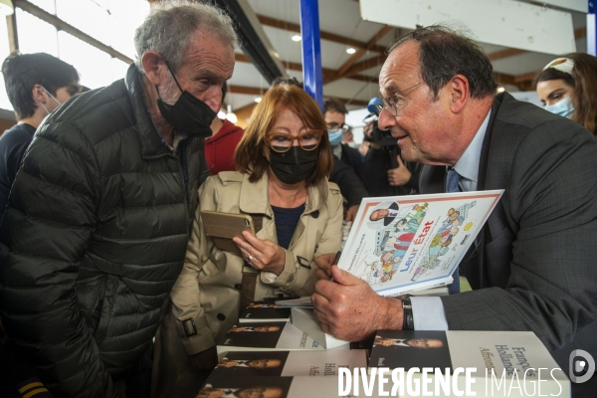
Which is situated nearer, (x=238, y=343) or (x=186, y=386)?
(x=238, y=343)

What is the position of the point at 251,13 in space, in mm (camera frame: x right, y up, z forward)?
(-578, 2268, 4629)

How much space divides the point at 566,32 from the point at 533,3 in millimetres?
366

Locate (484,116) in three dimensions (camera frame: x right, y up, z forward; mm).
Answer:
(631, 279, 1288)

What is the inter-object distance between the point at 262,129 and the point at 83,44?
5.14 meters

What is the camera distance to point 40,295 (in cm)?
101

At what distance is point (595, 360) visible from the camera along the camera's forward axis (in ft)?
3.53

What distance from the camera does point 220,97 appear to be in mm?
1418

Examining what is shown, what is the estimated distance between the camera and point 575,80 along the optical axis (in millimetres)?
2332

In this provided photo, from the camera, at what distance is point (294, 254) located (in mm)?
1592

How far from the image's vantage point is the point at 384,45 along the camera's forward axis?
10.6 m

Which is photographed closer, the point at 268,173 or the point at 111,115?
the point at 111,115

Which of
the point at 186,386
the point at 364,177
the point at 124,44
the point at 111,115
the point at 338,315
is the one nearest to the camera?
the point at 338,315

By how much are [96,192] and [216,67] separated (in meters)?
0.59

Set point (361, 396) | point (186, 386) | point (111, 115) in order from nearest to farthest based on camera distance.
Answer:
point (361, 396), point (111, 115), point (186, 386)

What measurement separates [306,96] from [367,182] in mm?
1298

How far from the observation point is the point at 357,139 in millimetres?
11172

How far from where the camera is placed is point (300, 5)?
2.60 m

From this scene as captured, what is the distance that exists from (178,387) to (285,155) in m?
1.05

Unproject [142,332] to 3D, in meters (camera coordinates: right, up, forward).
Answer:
(-0.53, -0.46, 1.29)

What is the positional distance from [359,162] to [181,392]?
217 cm

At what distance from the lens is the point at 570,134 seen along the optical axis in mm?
1027

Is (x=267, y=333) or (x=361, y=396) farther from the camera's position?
(x=267, y=333)
